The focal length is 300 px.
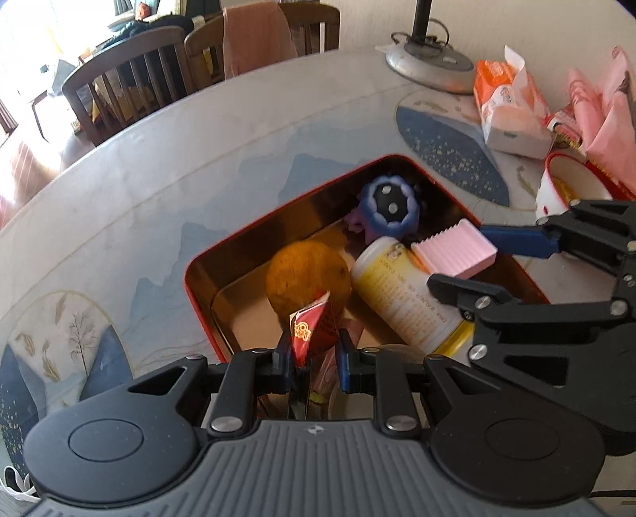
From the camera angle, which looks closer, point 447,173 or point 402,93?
point 447,173

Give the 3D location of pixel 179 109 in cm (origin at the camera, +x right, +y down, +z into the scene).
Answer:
(-19.7, -22.5, 35.6)

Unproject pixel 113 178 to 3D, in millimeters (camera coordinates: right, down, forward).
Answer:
(-251, -108, 297)

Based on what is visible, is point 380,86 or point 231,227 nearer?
point 231,227

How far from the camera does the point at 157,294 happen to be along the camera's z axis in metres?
0.226

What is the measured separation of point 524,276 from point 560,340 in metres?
0.090

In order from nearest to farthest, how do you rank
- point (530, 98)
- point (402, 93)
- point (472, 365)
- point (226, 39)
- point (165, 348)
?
point (472, 365) → point (165, 348) → point (530, 98) → point (402, 93) → point (226, 39)

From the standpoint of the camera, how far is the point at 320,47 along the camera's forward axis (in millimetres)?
748

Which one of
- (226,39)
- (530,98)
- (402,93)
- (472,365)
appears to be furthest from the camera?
(226,39)

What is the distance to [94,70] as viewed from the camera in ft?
1.943

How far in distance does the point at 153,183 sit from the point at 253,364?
0.280 metres

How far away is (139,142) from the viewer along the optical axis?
0.326 metres

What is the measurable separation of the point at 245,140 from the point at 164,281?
18.2 cm

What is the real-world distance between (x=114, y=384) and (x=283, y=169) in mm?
254

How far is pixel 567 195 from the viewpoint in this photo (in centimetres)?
22.5

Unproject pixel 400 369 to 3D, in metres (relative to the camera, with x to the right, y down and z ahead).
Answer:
(0.026, 0.032, 0.086)

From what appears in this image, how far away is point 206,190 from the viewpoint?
0.278m

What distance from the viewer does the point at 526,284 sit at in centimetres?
15.9

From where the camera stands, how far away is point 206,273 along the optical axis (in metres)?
0.186

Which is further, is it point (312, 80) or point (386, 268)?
point (312, 80)

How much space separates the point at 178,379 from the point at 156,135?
370 millimetres

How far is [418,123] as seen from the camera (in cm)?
32.5

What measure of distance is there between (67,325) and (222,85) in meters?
0.387
